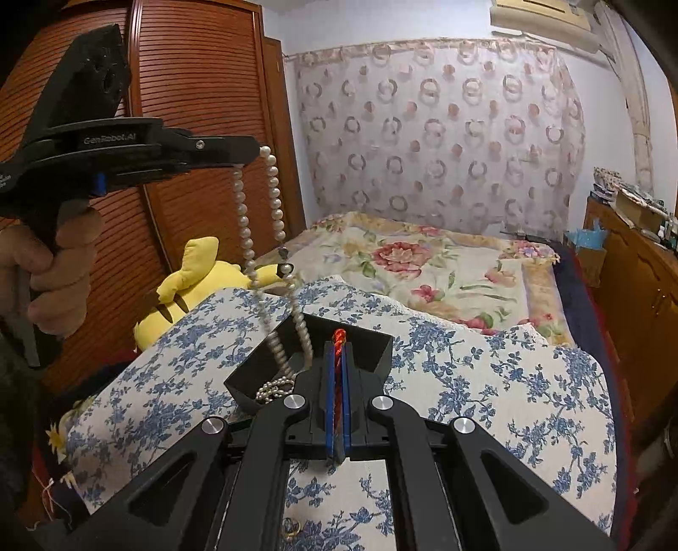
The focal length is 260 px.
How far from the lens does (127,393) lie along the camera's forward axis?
27.6 cm

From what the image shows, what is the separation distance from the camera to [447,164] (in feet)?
5.464

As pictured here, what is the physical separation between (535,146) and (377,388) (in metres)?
2.077

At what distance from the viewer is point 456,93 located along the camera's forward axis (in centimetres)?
133.9

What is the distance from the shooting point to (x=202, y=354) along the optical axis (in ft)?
1.131

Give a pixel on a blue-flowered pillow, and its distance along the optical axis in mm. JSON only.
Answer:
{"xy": [487, 382], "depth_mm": 249}

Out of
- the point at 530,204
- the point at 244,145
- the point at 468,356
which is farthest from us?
the point at 530,204

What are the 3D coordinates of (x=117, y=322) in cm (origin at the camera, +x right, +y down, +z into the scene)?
(-76.8, 12.8, 66.6)

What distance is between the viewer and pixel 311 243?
124.1 cm

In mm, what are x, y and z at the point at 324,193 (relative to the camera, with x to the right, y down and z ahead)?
(-118, -835, 2257)

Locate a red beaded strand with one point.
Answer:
(339, 337)

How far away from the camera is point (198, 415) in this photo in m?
0.255

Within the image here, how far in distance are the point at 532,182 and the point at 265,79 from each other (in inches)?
72.61

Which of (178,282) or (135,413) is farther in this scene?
(178,282)

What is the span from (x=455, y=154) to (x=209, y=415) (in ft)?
6.629

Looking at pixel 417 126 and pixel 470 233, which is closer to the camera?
pixel 417 126

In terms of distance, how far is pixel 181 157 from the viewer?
0.383 feet

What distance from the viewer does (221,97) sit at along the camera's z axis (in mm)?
828

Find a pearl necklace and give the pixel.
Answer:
(276, 203)

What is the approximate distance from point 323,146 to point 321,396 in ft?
7.495
